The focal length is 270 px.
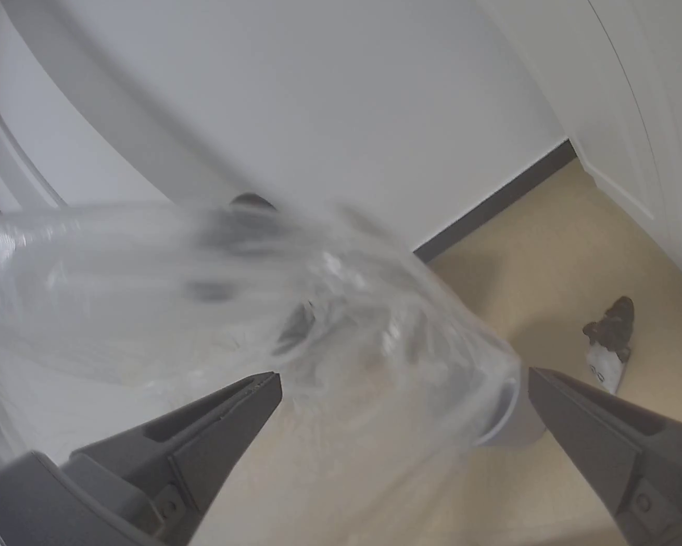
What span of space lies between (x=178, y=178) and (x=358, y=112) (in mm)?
714

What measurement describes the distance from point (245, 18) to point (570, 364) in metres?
1.36

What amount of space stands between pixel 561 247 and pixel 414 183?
1.850ft

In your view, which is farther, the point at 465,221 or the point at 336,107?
the point at 465,221

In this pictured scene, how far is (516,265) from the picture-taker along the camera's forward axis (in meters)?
0.75

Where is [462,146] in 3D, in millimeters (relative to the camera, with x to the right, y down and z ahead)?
(409, -437, 805)

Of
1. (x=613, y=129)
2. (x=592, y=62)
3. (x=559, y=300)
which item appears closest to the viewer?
(x=592, y=62)

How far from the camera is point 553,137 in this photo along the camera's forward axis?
0.68 metres

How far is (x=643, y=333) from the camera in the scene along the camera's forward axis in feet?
1.10

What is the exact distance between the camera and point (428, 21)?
56.3 cm

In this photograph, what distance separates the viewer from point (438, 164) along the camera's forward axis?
2.862 ft

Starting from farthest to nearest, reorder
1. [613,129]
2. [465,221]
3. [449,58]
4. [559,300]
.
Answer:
1. [465,221]
2. [449,58]
3. [559,300]
4. [613,129]

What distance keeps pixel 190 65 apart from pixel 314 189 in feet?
2.27

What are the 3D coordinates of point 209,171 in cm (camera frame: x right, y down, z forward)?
(-56.7, -40.4, 105.6)

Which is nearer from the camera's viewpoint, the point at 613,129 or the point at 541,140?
the point at 613,129

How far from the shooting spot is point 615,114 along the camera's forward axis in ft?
0.78

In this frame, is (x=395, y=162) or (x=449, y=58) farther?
(x=395, y=162)

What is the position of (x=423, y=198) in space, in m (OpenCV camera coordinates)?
(0.314, -0.285, 0.979)

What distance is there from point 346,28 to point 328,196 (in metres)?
0.61

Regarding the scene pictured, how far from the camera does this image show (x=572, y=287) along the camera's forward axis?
0.54 metres

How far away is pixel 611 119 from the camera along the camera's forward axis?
0.844ft

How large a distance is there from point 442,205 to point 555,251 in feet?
1.53

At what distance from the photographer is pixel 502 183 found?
0.85 m
